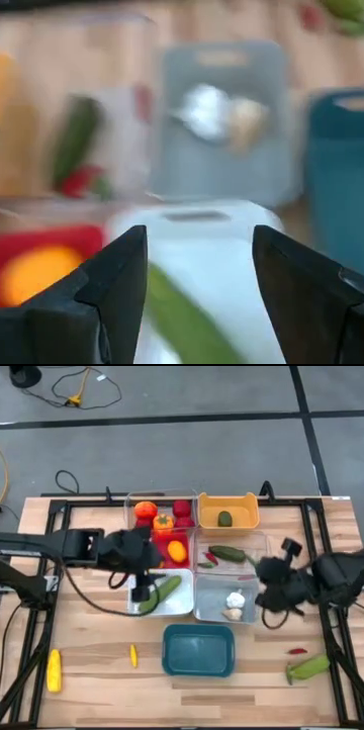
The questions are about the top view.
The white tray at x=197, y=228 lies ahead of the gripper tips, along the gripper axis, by 18 cm.
